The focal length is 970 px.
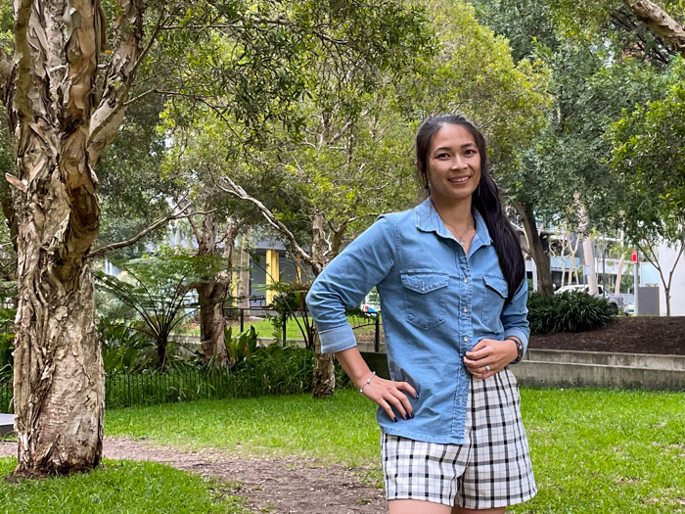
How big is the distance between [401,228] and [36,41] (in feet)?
21.4

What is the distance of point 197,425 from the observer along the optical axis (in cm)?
1400

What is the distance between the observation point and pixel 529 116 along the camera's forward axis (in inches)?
739

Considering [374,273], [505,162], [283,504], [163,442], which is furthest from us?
[505,162]

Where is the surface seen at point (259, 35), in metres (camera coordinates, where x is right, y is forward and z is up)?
(-0.87, 10.69, 2.38)

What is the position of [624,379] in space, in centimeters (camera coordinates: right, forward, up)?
(537, 1797, -233)

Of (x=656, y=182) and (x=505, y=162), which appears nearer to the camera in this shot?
(x=656, y=182)

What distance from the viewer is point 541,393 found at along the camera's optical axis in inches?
676

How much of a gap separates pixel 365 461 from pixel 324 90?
5.00m

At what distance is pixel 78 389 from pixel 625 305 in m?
42.0

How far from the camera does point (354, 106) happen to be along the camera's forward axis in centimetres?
1176

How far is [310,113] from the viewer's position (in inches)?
688

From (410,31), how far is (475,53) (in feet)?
25.9

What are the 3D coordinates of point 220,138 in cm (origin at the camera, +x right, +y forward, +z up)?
(-195, 1612, 192)

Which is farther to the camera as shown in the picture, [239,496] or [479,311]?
[239,496]

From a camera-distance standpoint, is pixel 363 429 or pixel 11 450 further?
pixel 363 429

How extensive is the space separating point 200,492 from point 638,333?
1682cm

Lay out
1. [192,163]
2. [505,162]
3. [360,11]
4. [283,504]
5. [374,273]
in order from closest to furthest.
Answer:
[374,273], [283,504], [360,11], [192,163], [505,162]

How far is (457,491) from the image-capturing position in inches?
117

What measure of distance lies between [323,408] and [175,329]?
438 cm

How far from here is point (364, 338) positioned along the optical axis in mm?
22964

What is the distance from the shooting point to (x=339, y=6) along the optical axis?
10.4 m

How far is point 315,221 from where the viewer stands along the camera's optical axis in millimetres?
16797
